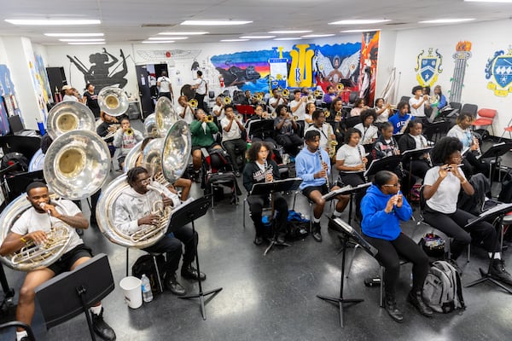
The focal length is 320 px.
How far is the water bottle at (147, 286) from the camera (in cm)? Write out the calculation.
Edges: (145, 273), (148, 302)
Physical span ≈ 31.3 cm
Apparent span = √((148 - 145)² + (302 - 273)²) = 29 px
Distance from the camera = focal length · physical span / apparent span = 320 · 31.3 / 29 = 345.4 cm
